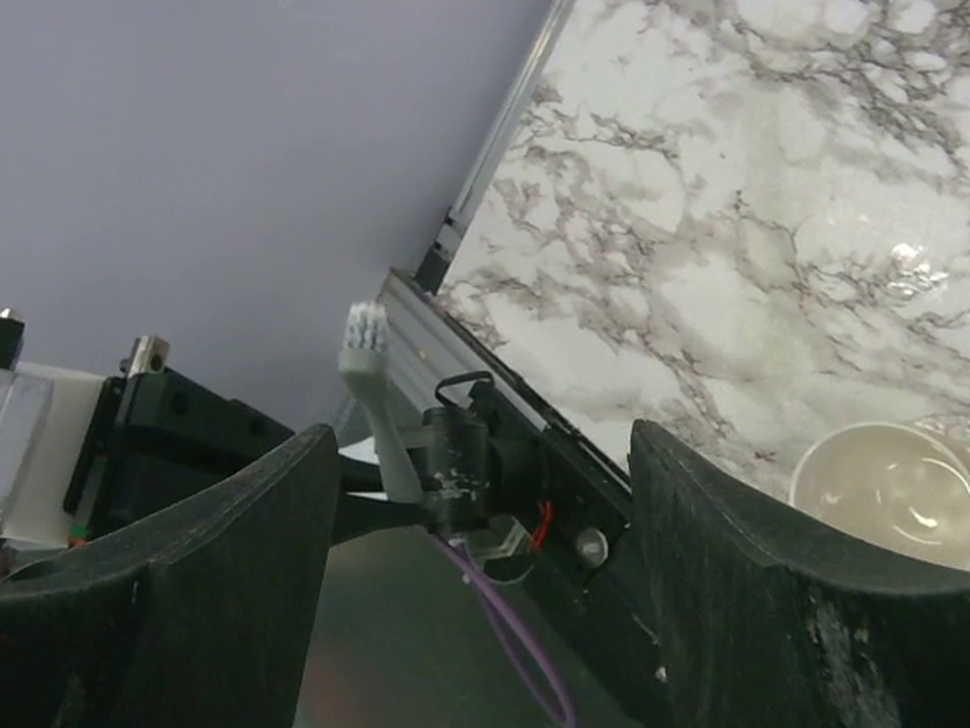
sideways offset of the grey toothbrush from fingertips = Left 1 in
depth to the grey toothbrush = 6 in
